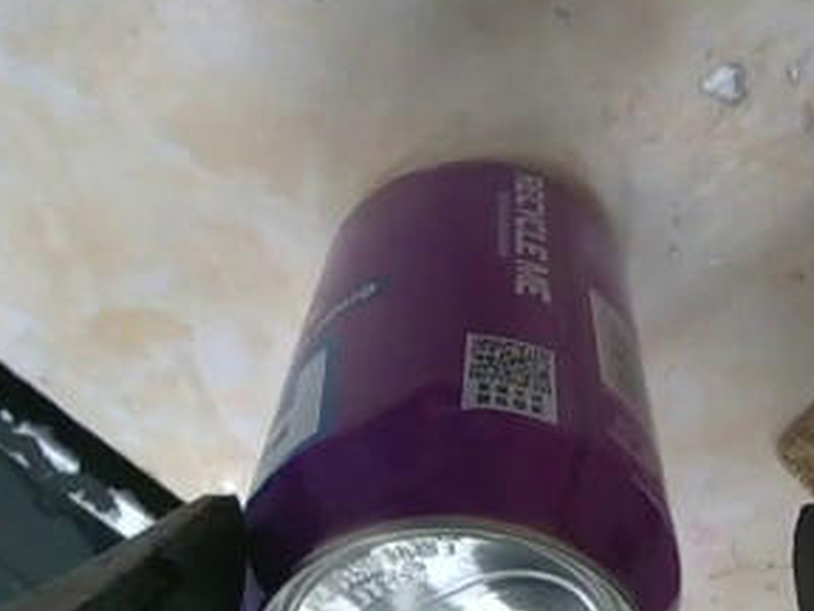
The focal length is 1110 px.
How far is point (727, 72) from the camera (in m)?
0.223
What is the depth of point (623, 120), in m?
0.228
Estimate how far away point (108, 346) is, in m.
0.253
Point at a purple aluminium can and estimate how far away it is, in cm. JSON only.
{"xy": [467, 584], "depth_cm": 13.7}
